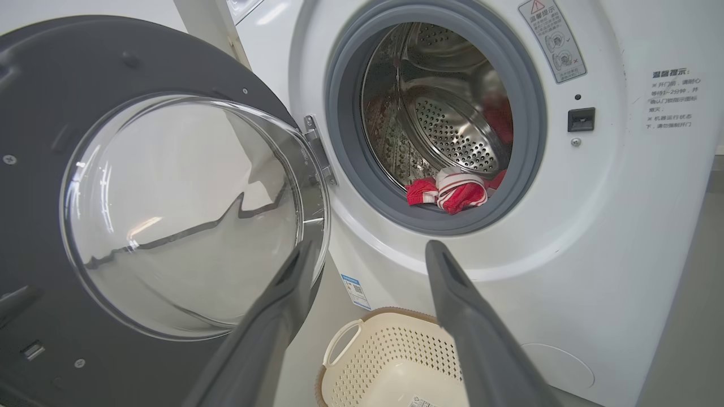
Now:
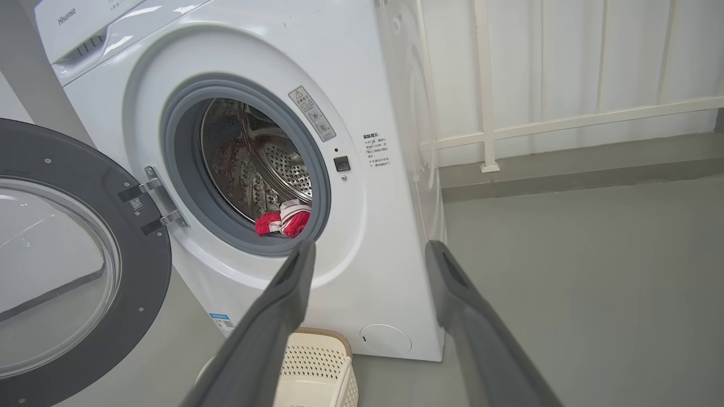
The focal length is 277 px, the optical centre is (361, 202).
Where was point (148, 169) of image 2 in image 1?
[307, 119]
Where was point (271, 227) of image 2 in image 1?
[425, 197]
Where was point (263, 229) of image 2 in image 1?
[415, 199]
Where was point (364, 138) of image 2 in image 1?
[654, 77]
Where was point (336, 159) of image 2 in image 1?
[572, 112]
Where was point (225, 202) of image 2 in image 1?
[376, 161]
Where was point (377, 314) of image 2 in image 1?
[561, 334]
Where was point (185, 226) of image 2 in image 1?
[335, 184]
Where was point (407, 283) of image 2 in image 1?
[637, 310]
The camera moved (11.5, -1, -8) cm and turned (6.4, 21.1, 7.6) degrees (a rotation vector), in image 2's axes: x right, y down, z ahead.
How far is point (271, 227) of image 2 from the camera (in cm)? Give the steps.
Match in image 1: (425, 197)
Lens distortion: small
Without the rotation = (425, 197) rotated by (-6.4, -21.1, -7.6) degrees = (323, 227)
Parallax in x = 323 - 271 = 52 px
Pixels from centre = 323 - 361 = -38 px
Depth = (focal length * move right - pixels from centre * move ahead) / parallax = (277 * 11.5 - (-38) * (-8)) / 52 = (3185.5 - 304) / 52 = 2881.5 / 52 = 55.4 cm
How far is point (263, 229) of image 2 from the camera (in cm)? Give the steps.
Match in image 1: (415, 199)
Lens distortion: small
Without the rotation = (415, 199) rotated by (-6.4, -21.1, -7.6) degrees = (313, 230)
Parallax in x = 313 - 263 = 50 px
Pixels from centre = 313 - 361 = -48 px
Depth = (focal length * move right - pixels from centre * move ahead) / parallax = (277 * 11.5 - (-48) * (-8)) / 50 = (3185.5 - 384) / 50 = 2801.5 / 50 = 56.0 cm
